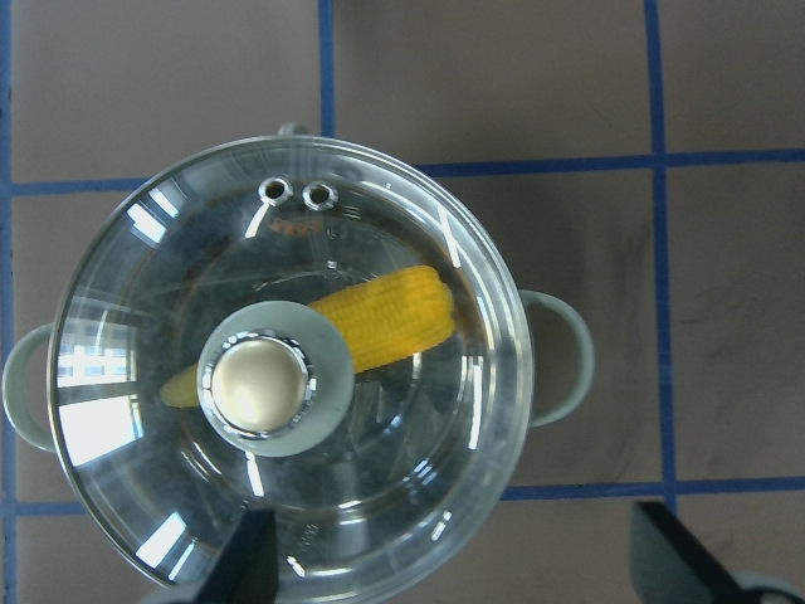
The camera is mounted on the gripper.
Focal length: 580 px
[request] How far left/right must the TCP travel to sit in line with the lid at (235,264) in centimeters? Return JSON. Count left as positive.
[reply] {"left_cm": 11.8}
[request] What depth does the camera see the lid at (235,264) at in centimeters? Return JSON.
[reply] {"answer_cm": 36.2}
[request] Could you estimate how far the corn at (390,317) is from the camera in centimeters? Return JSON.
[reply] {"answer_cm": 32.6}
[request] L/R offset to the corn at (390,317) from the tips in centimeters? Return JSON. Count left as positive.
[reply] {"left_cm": 2.1}
